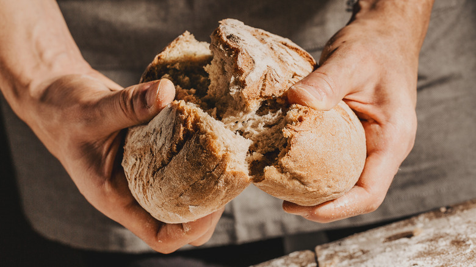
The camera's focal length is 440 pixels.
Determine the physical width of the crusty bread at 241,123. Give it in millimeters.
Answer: 145 millimeters
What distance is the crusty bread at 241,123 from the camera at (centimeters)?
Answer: 27.4 centimeters
